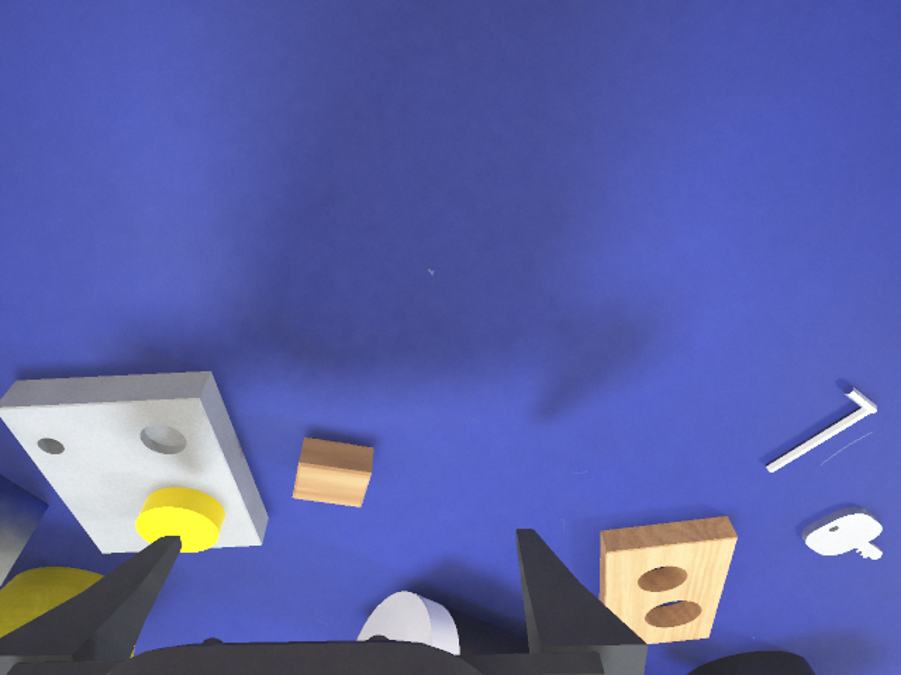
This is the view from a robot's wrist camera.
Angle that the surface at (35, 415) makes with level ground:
1 degree
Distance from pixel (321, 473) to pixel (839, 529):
0.21 meters
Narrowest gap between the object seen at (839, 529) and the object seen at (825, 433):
0.05 meters
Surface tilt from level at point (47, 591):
75 degrees
